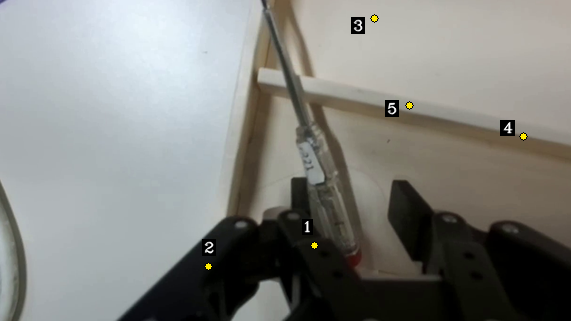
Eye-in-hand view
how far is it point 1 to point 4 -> 5.1in.
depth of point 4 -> 6.5in.
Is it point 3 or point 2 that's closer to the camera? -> Point 2.
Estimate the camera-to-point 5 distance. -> 6.3in.
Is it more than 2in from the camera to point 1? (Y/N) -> Y.
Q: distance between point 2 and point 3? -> 5.5in.
